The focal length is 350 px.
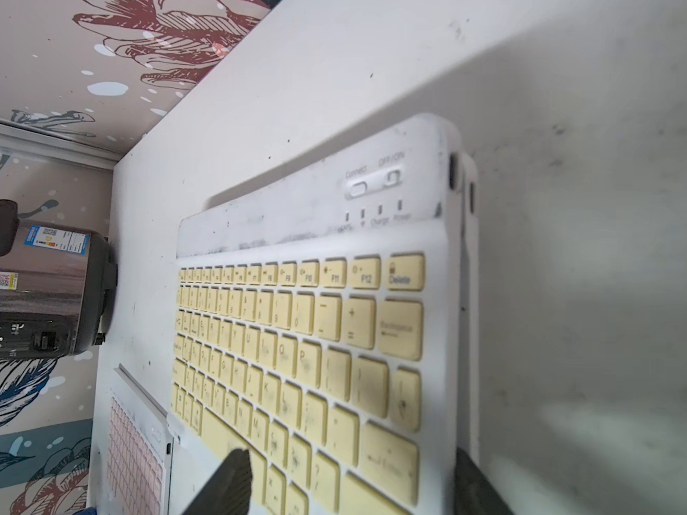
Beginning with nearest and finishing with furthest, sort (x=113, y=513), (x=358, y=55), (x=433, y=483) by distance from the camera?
1. (x=433, y=483)
2. (x=358, y=55)
3. (x=113, y=513)

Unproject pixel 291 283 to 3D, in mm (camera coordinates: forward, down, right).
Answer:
(139, 10, -20)

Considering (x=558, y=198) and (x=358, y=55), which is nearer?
(x=558, y=198)

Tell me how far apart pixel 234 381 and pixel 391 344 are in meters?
0.110

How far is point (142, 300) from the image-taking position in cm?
41.6

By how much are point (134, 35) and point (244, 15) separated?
125 mm

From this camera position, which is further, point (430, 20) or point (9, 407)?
point (9, 407)

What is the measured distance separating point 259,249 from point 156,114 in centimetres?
43.6

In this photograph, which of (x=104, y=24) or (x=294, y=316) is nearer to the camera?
(x=294, y=316)

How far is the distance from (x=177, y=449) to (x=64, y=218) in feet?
1.736

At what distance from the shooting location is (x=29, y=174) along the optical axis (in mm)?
600

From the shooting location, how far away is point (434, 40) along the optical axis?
13.5 cm

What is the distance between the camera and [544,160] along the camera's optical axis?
10.3 centimetres

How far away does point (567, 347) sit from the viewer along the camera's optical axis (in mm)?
95

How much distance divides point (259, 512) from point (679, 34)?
0.637 ft

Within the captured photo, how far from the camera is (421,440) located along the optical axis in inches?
3.29

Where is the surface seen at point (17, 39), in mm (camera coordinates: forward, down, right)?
(368, -208, -335)

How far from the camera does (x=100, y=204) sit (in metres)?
0.657

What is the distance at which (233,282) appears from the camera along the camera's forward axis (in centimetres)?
18.7

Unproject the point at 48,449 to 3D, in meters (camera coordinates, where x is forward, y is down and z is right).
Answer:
(0.620, 0.319, -0.524)

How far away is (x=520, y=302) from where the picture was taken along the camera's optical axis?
105 millimetres

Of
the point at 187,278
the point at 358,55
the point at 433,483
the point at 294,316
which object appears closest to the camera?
the point at 433,483

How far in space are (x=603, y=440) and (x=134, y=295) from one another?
0.491 m
